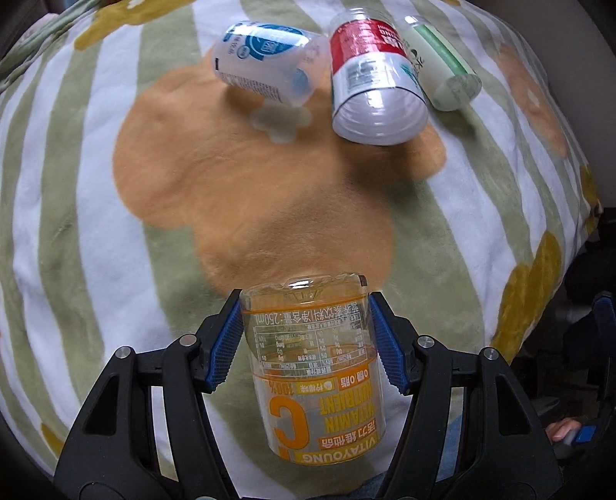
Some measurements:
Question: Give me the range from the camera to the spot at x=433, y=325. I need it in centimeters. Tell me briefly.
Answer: The spot at x=433, y=325 lies at roughly 14.0 centimeters from the camera.

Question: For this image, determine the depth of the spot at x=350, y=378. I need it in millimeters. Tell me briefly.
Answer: The distance between the lens and the spot at x=350, y=378 is 78 millimeters.

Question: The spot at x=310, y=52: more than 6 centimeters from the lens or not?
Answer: Yes

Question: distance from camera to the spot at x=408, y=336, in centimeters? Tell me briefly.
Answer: Looking through the camera, the spot at x=408, y=336 is about 7.7 centimeters away.

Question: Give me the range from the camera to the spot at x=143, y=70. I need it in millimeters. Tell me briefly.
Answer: The range from the camera to the spot at x=143, y=70 is 142 millimeters.

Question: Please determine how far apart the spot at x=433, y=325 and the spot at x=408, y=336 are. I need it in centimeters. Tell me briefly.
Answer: Going straight from the spot at x=433, y=325 to the spot at x=408, y=336 covers 8.5 centimeters.

